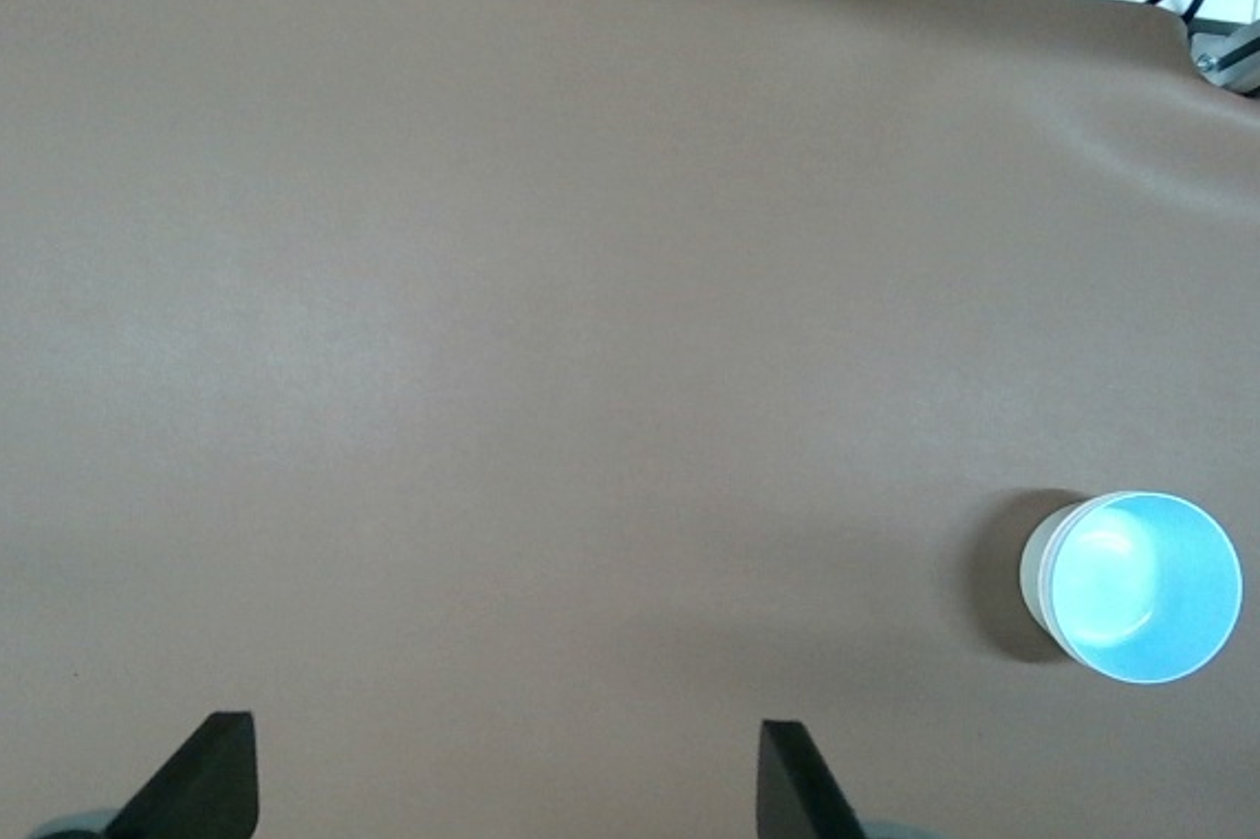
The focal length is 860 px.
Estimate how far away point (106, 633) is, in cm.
57.7
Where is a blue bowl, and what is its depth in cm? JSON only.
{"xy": [1139, 589], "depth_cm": 57.2}
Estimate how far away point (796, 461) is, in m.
0.582
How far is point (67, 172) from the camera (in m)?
0.578
